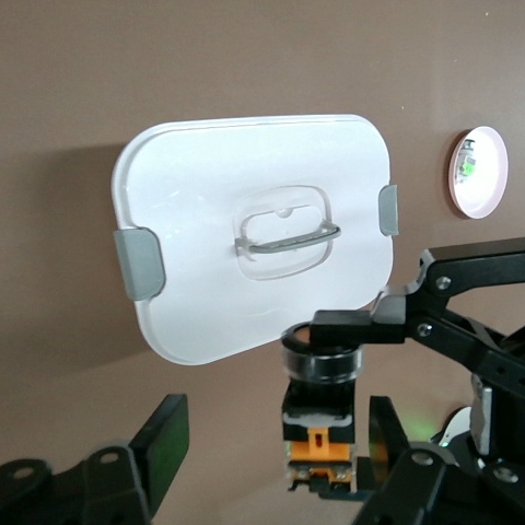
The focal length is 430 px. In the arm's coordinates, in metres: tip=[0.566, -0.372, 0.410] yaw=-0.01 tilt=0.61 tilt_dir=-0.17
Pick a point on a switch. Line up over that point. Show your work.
Switch: pixel (321, 436)
Spot straight below the gripper: (125, 294)
Gap right in the picture ≈ 0.025 m
Gap up in the picture ≈ -0.017 m
Picture right, in the arm's axes = (cos(yaw), sin(yaw)) = (cos(-0.01), sin(-0.01)) = (1.000, -0.010)
Picture up, in the arm's axes = (-sin(yaw), cos(yaw)) = (0.010, 1.000)
Move = gap right · picture right + gap up · picture up = 0.025 · (1.000, -0.010) + (-0.017) · (0.010, 1.000) = (0.025, -0.017) m
New position = tip + move = (0.566, -0.372) + (0.025, -0.017) = (0.591, -0.389) m
Distance to move = √(0.025² + (-0.017)²) = 0.030 m
Already lined up (within 0.02 m)? 0.030 ≥ 0.02, so no
